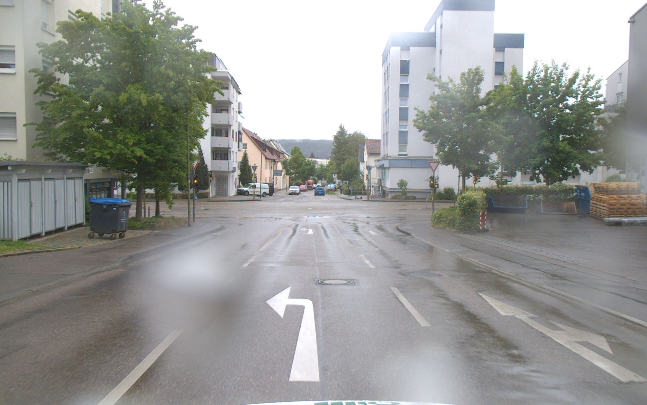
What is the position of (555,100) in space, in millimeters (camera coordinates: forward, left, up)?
(36876, -15350, 6351)

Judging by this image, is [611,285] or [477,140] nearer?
[611,285]

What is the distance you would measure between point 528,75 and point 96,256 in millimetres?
31095

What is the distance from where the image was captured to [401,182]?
6438 cm

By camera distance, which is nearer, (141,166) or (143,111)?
(143,111)

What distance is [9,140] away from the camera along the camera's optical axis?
76.9 feet

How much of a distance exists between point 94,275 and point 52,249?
160 inches

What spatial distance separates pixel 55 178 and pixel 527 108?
99.3ft

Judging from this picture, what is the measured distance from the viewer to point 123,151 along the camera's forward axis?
21.6 meters

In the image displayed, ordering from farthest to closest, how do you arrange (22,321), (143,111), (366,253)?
(143,111), (366,253), (22,321)

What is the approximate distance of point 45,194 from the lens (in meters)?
17.6

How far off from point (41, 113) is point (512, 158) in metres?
29.1

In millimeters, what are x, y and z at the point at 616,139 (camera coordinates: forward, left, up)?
(37526, -19871, 3891)

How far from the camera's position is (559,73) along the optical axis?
120ft

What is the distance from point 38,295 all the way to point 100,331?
9.98 ft

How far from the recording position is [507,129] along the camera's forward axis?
1469 inches

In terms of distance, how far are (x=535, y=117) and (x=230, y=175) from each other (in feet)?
141

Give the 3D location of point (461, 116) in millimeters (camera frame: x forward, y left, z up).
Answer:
(30297, -7379, 4392)

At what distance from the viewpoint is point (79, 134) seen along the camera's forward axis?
2241 centimetres

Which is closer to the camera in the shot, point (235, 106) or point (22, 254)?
point (22, 254)

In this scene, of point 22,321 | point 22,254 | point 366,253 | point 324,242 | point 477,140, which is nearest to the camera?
point 22,321

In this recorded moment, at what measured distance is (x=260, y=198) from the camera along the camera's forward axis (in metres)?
66.3

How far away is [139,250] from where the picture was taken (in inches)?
577
